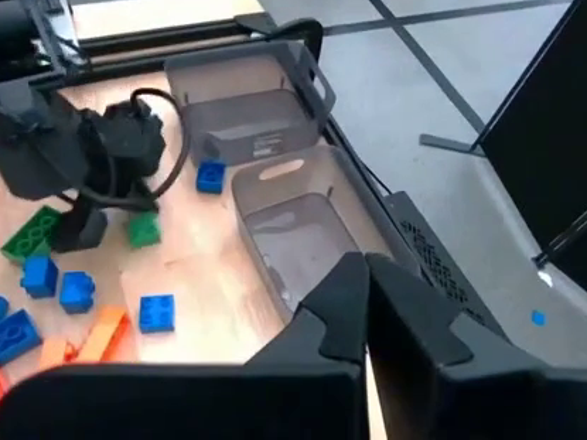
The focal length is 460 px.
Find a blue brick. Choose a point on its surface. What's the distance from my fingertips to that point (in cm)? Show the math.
Where the fingertips would meet: pixel (368, 266), depth: about 10.9 cm
Blue brick: pixel (157, 304), depth: about 45.7 cm
Forward = object depth - fingertip depth = 45.7 - 10.9 = 34.8 cm
Right of the fingertips: about -17.7 cm
Down from the fingertips: about 9.8 cm
Total distance = sqrt(forward^2 + right^2 + down^2) = sqrt(34.8^2 + (-17.7)^2 + 9.8^2) = 40.3 cm
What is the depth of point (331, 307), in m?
0.07
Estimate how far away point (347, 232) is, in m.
0.56
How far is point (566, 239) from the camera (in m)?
1.51
